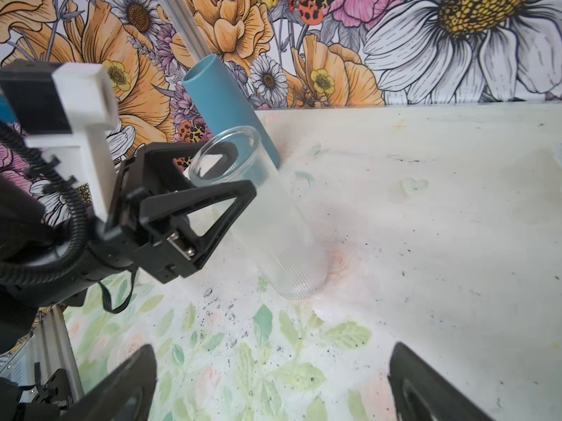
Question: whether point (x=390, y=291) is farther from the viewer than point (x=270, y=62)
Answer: no

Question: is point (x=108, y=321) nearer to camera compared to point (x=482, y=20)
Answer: no

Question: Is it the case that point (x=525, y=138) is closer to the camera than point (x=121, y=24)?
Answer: yes

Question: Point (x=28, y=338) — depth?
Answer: 52.9 cm

